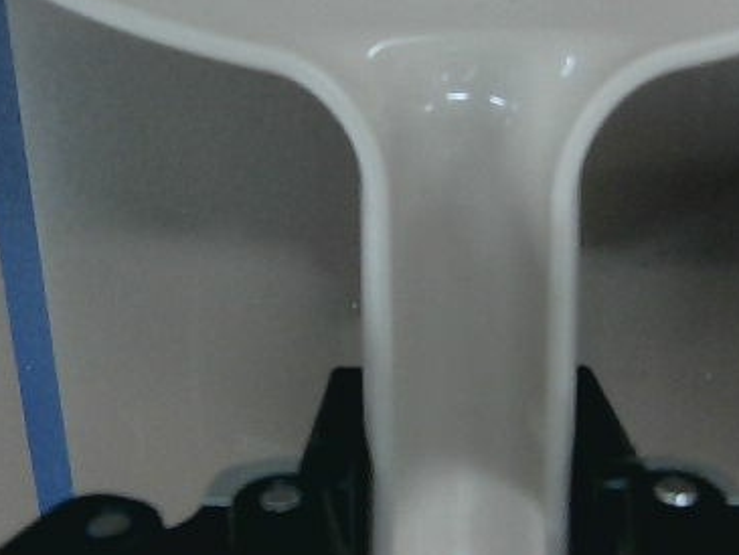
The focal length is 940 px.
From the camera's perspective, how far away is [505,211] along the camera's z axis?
147mm

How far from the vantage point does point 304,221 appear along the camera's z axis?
209 millimetres

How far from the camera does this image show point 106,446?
22.9cm

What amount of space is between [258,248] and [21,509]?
91 millimetres

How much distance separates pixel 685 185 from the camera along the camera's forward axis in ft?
0.649

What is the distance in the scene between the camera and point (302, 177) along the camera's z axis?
0.206 metres

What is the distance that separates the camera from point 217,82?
0.202 meters

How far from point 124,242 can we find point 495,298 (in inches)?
4.02

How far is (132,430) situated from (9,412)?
31mm

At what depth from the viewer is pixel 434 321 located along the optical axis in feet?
0.482

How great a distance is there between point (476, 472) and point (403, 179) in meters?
0.047

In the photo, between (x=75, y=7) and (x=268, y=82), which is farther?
(x=268, y=82)

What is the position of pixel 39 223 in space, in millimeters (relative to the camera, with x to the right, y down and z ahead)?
(-76, -12, 217)

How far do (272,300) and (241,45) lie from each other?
0.087 meters

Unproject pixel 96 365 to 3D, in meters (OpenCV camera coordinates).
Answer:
(-0.065, 0.021, 0.224)

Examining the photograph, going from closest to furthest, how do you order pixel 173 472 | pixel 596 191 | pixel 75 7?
pixel 75 7
pixel 596 191
pixel 173 472

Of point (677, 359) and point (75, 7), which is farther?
point (677, 359)

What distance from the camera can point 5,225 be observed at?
0.218 meters

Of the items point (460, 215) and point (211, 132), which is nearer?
point (460, 215)

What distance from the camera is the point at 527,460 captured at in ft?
0.475

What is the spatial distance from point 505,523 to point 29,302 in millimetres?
130

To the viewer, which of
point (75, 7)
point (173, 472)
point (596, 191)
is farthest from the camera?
point (173, 472)

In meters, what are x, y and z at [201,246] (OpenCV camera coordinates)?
(-0.038, -0.007, 0.213)
